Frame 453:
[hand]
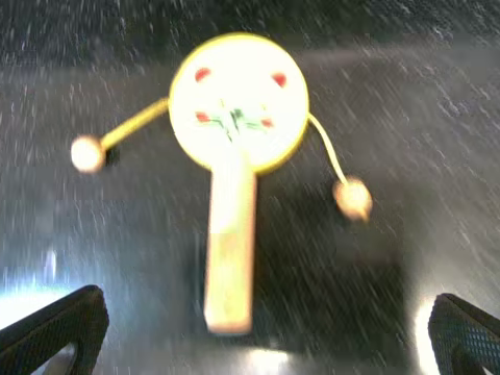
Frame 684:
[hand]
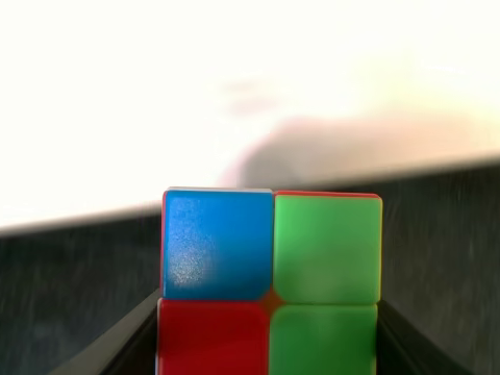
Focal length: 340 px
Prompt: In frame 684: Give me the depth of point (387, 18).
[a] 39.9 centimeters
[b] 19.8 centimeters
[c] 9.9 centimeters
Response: b

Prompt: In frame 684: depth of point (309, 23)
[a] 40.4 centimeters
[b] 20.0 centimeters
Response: b

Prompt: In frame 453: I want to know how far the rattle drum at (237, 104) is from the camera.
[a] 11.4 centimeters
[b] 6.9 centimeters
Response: a

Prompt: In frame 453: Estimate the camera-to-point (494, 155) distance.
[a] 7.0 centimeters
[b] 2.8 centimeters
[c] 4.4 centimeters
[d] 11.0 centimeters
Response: d

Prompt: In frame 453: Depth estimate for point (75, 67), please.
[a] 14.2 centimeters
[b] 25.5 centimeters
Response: a

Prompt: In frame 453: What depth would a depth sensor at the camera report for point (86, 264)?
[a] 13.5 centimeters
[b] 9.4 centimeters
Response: a

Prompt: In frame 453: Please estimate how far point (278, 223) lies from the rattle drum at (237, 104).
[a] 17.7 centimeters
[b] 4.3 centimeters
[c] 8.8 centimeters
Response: b

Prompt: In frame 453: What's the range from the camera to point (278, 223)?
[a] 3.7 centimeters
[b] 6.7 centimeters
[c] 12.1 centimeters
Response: c

